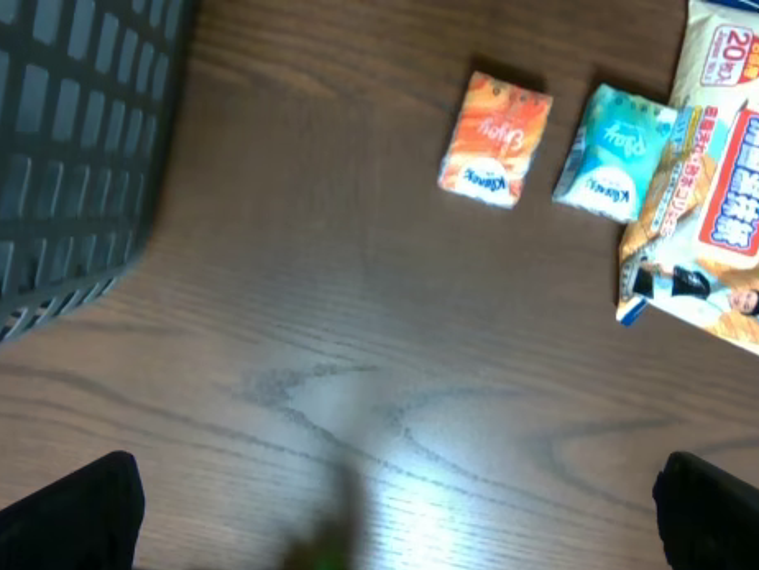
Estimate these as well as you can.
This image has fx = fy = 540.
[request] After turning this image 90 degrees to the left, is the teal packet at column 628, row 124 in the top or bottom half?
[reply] Top.
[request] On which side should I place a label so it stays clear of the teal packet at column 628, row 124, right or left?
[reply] Left.
